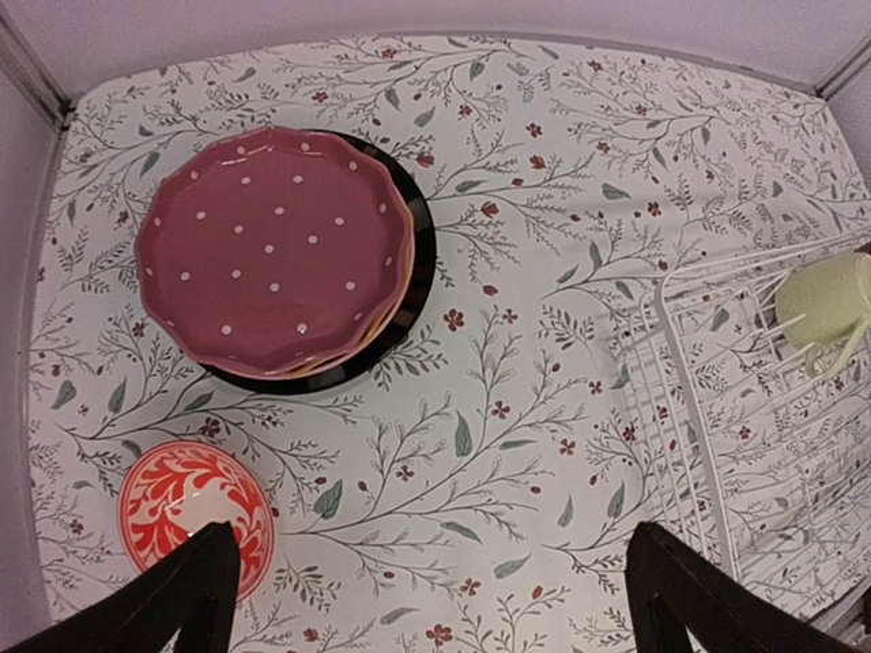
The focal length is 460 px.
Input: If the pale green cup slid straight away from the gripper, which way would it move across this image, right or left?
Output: right
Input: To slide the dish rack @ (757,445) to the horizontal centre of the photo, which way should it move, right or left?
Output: left
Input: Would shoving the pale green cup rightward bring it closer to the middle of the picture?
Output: no
